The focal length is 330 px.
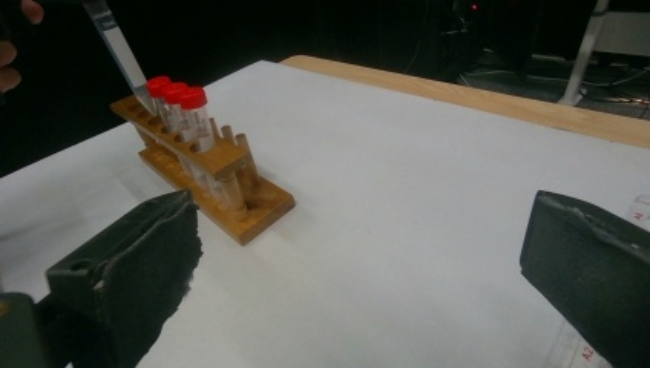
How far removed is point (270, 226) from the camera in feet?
1.046

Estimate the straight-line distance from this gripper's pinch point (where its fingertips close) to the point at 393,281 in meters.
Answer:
0.163

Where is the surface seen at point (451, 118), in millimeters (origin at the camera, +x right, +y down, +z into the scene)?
(160, -81, 418)

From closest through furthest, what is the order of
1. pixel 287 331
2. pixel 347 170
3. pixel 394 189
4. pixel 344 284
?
pixel 287 331, pixel 344 284, pixel 394 189, pixel 347 170

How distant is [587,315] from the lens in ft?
0.224

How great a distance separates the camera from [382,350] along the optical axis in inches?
8.51

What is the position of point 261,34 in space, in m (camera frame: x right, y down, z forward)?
(-0.269, -0.637, 1.419)

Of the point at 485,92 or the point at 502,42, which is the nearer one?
the point at 485,92

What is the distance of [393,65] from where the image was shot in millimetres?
1626

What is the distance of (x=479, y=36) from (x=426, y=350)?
210.8 centimetres

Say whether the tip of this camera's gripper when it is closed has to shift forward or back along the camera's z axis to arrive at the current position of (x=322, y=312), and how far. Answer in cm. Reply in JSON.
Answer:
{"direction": "forward", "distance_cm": 13.1}

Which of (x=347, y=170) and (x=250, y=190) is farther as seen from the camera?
(x=347, y=170)

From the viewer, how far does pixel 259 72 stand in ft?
2.116

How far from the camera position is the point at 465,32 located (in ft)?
5.861

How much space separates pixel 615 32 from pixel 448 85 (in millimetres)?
1272

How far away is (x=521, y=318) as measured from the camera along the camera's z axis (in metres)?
0.218

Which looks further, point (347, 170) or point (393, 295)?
point (347, 170)

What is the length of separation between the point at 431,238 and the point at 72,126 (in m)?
0.978

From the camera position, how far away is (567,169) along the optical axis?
319 millimetres

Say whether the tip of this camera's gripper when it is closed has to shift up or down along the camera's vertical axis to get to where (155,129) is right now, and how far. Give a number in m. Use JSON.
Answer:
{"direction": "up", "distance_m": 0.059}

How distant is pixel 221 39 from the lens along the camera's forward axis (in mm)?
1261

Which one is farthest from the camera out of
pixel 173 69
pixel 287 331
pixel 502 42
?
pixel 502 42

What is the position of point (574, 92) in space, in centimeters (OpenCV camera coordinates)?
(109.3, -39.8, 144.7)

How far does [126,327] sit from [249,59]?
1.472m

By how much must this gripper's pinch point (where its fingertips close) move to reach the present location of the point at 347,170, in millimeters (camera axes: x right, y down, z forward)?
(16, -20, 255)

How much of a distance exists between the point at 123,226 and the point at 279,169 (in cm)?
32.3

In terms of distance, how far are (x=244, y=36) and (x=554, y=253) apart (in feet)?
4.806
